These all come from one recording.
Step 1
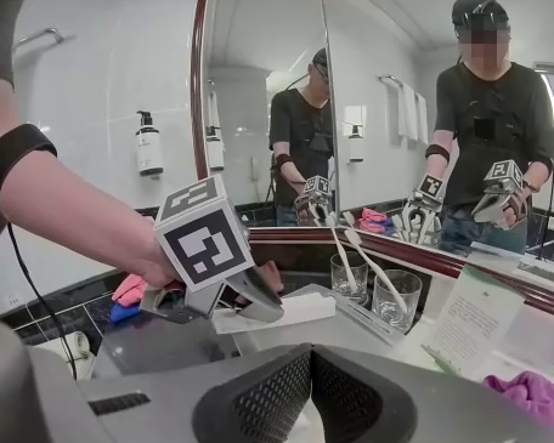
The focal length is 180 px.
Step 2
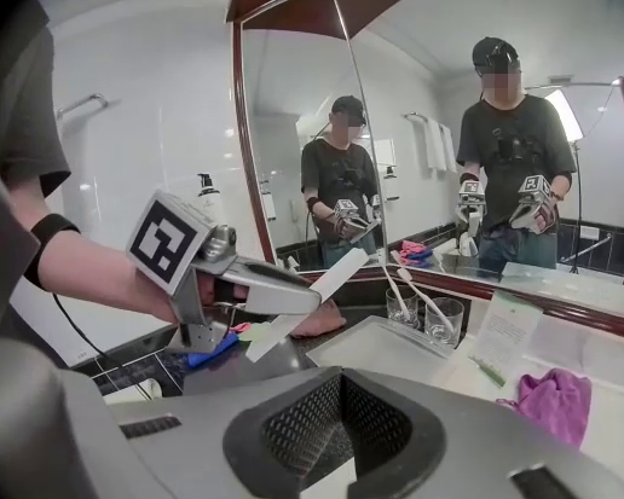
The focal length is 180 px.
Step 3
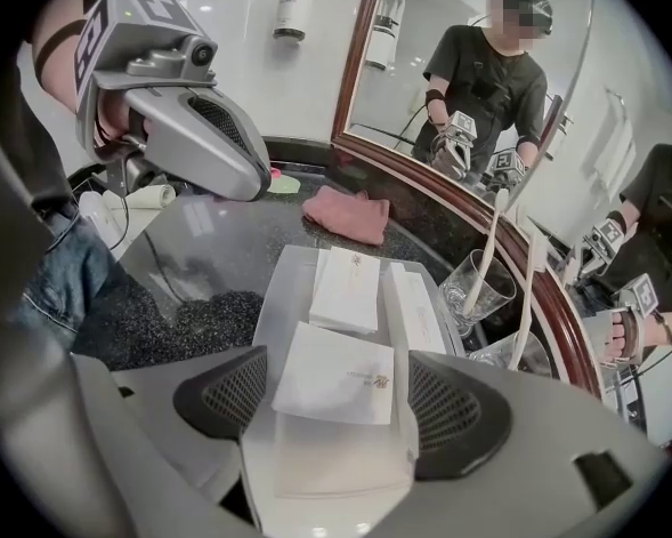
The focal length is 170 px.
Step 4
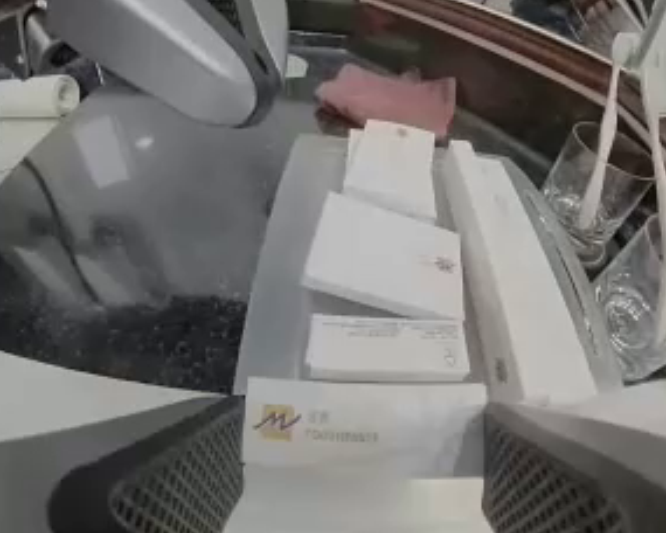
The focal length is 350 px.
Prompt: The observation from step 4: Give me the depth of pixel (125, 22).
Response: Its depth is about 0.074 m.

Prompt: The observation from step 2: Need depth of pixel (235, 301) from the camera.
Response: Its depth is about 0.166 m.

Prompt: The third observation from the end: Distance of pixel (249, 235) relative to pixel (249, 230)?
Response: Looks like 0.015 m.

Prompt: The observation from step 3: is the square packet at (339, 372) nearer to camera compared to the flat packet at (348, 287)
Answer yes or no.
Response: yes

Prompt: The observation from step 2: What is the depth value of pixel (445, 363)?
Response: 0.212 m, roughly.

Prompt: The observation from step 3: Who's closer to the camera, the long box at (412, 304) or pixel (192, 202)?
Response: Should be the long box at (412, 304).

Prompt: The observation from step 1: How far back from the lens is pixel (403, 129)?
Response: It's 0.931 m away.

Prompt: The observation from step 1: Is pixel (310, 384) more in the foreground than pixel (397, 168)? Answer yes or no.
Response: yes

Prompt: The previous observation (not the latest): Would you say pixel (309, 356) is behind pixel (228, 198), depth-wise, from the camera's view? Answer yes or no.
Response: yes

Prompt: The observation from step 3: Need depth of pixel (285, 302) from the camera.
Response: 0.148 m, roughly.

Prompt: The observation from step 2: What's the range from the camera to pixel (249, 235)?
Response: About 0.589 m.

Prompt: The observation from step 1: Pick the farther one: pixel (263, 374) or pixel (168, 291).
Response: Pixel (168, 291) is the farther one.

